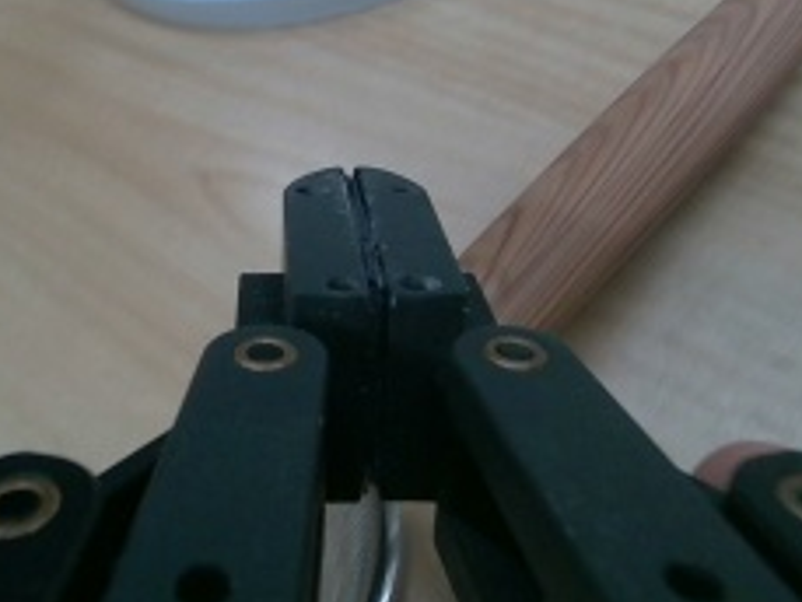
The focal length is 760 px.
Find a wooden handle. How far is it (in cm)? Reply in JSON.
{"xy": [600, 197], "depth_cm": 13.0}
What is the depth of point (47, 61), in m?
0.238
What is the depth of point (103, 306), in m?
0.184
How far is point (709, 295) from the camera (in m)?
0.135
